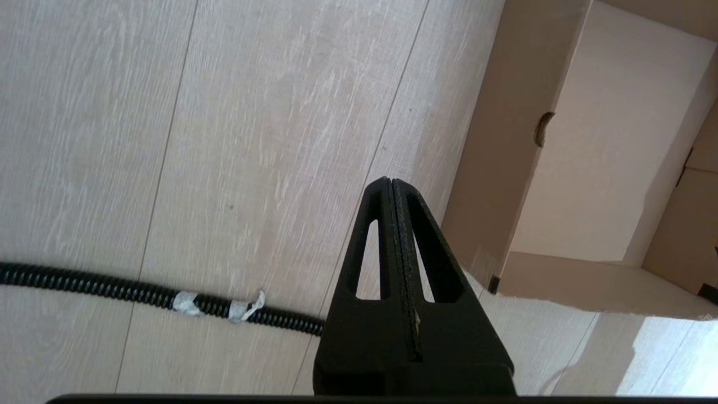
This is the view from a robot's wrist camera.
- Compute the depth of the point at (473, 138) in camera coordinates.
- It's about 0.388 m away.
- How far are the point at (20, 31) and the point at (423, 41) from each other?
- Around 0.357 m, point to point.
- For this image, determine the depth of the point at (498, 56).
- Its depth is about 0.363 m.
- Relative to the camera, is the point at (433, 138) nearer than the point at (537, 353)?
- yes
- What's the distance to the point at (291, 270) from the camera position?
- Maybe 0.416 m.
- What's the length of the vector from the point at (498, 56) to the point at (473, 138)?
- It's about 0.084 m.
